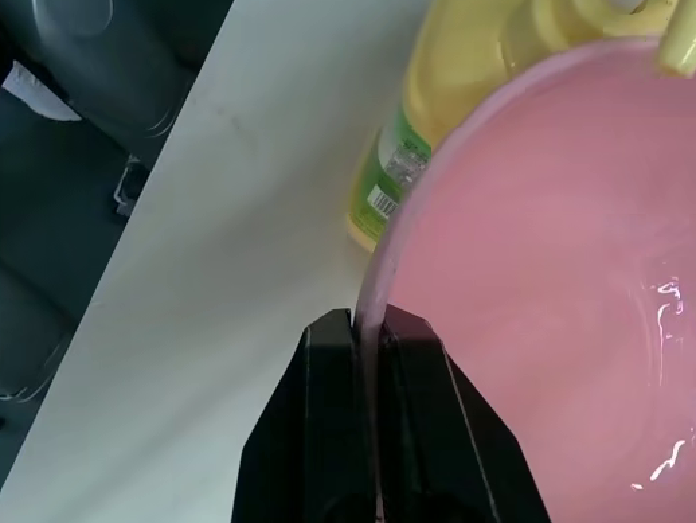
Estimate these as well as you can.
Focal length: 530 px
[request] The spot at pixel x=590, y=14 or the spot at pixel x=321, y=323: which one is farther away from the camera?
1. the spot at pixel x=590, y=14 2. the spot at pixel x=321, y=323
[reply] 1.
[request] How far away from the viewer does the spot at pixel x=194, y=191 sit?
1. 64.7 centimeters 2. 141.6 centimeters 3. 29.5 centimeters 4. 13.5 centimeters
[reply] 3.
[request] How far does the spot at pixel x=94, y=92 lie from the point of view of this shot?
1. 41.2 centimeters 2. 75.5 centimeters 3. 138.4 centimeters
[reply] 1.
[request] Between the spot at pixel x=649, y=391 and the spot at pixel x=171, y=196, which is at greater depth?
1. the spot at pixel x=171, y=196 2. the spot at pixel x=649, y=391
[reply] 1.
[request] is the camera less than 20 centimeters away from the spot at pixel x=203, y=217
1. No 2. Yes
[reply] 1.
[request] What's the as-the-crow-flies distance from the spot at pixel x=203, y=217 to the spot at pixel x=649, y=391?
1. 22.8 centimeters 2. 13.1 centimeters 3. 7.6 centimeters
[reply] 1.
